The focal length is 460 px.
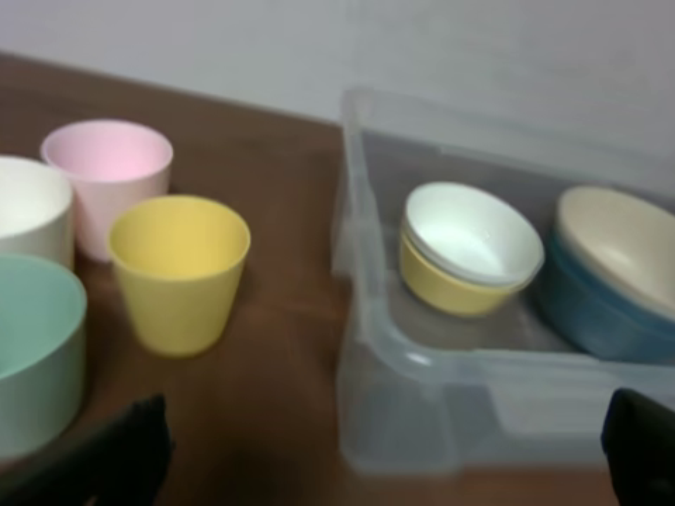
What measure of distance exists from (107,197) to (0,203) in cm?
6.2

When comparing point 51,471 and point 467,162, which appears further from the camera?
point 467,162

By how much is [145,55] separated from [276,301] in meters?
0.384

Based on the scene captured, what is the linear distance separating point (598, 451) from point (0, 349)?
29.8cm

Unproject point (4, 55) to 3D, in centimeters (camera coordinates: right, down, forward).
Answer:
(-38.4, -22.9, 56.1)

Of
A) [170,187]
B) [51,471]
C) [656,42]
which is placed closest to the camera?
[51,471]

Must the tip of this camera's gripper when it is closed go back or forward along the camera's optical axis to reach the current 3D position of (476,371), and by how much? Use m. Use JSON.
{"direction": "forward", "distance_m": 0.089}

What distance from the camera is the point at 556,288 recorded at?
0.366m

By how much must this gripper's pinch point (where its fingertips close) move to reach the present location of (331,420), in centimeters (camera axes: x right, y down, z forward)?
(-1.1, 7.5, 20.2)

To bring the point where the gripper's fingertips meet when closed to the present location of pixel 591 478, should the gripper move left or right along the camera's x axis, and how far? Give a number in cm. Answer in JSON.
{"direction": "right", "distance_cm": 4.0}

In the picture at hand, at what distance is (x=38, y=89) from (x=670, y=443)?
627 millimetres

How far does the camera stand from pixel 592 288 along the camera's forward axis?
0.331m

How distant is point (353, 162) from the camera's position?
27.9cm

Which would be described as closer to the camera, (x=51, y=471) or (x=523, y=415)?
(x=51, y=471)

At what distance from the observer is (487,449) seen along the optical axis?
0.279 meters

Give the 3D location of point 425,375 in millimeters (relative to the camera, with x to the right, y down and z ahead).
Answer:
(35, 49, 178)

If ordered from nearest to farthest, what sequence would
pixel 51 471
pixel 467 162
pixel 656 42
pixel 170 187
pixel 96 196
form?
pixel 51 471
pixel 96 196
pixel 467 162
pixel 170 187
pixel 656 42

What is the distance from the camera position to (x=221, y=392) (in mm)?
298

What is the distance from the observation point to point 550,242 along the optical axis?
36.9 centimetres

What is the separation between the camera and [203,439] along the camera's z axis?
27.3cm

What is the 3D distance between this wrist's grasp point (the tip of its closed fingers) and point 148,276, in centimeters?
18.7

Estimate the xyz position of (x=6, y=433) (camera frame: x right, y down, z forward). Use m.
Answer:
(-0.156, 0.085, 0.228)

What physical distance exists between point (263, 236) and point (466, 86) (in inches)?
13.80

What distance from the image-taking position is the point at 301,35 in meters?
0.547

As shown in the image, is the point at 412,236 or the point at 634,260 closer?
the point at 412,236

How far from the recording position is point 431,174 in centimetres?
41.5

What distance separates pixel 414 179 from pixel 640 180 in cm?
22.5
